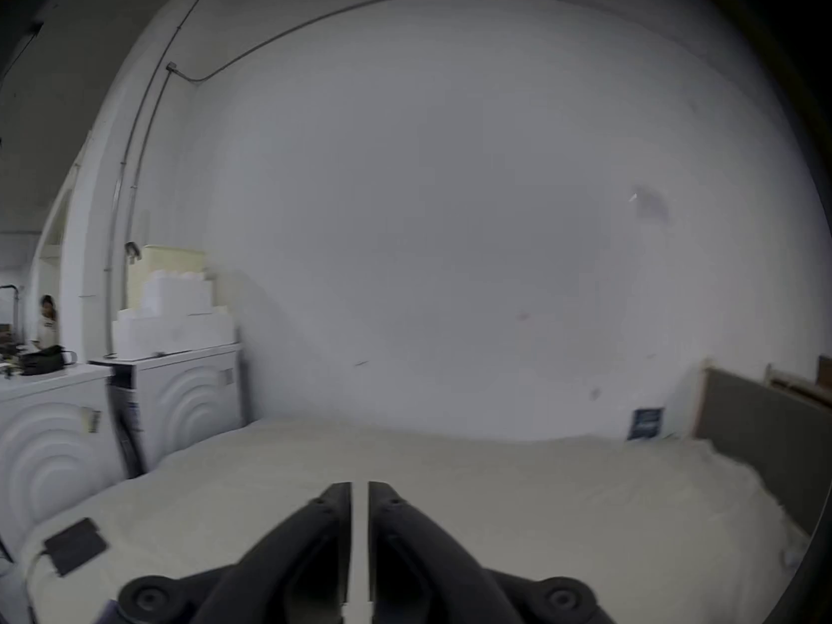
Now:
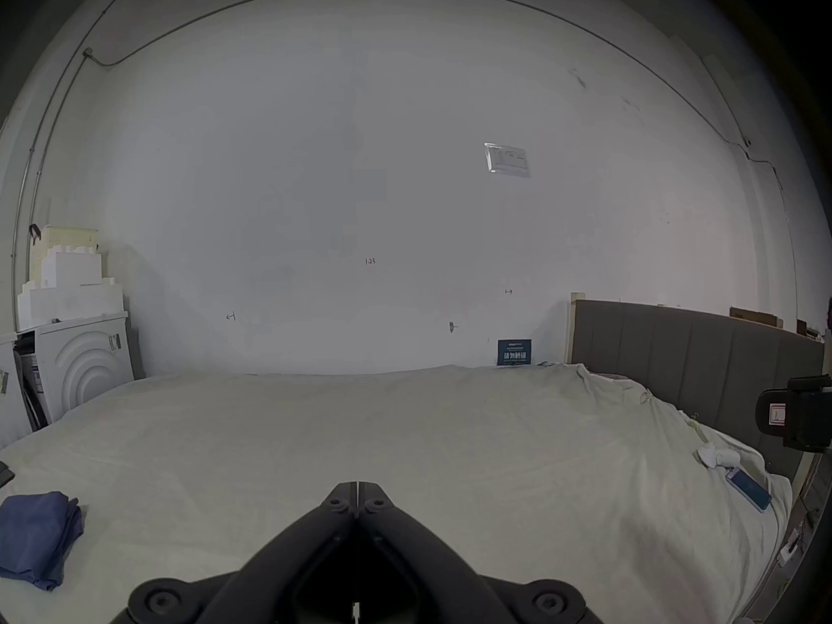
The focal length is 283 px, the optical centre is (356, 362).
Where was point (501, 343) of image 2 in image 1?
[636, 413]
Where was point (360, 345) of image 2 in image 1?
[502, 409]
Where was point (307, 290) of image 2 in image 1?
[451, 345]
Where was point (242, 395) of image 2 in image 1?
[383, 466]
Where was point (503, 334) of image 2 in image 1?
[641, 403]
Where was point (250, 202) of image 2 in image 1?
[386, 239]
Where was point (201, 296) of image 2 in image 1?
[327, 338]
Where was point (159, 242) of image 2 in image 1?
[277, 273]
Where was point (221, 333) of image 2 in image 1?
[349, 380]
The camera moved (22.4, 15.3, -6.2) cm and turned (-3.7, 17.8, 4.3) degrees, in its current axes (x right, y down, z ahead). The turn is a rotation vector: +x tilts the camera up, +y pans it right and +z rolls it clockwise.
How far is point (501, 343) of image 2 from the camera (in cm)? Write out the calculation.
Match in image 1: (636, 413)
Lens distortion: too large to triangulate
Depth: about 114.6 cm
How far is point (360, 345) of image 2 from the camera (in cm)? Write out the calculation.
Match in image 1: (502, 409)
Lens distortion: too large to triangulate
Depth: about 118.6 cm
